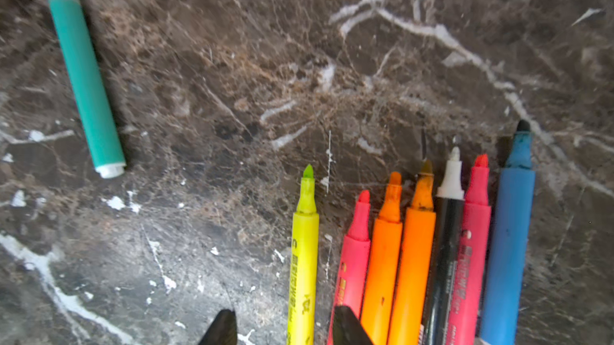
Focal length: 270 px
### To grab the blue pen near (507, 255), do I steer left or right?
From what I can see, right.

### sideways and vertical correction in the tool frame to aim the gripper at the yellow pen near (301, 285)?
The sideways and vertical offset from the gripper's axis to the yellow pen near (301, 285) is 0.009 m right and 0.034 m down.

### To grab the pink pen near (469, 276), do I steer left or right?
From what I can see, right.

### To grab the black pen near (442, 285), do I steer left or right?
From what I can see, right.

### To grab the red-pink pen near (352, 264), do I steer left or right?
From what I can see, right.

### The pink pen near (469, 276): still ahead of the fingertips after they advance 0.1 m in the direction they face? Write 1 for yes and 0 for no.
0

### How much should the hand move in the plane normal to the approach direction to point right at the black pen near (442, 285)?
Aligning the claw with the black pen near (442, 285) in the end effector's frame takes 0.087 m right and 0.032 m down.

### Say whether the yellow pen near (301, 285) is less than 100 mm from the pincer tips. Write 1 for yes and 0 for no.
1

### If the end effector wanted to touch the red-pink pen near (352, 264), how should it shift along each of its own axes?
It's 0.037 m right, 0.024 m down and 0.051 m forward in the gripper's frame.

